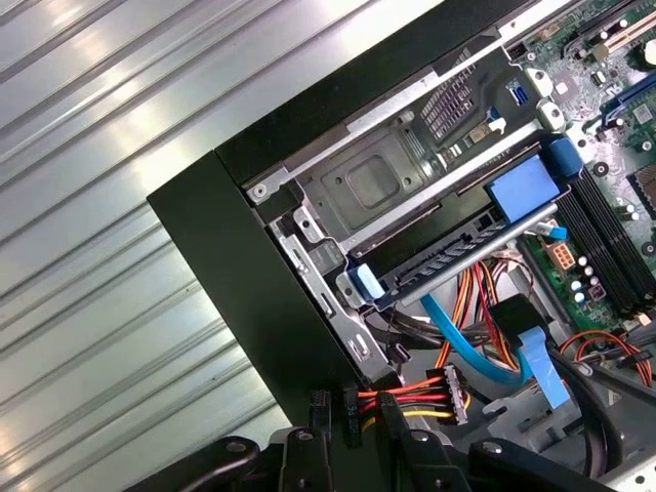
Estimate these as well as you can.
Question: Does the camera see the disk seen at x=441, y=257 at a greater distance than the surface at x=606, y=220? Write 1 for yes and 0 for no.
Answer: 0

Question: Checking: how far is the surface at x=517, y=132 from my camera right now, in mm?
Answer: approx. 186 mm

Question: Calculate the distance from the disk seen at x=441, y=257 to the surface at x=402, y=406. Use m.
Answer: approx. 0.070 m

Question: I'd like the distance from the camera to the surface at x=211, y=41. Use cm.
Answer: approx. 34.0 cm

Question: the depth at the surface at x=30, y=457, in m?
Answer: approx. 0.352 m

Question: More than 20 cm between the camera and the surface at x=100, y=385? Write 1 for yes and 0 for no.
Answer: 1

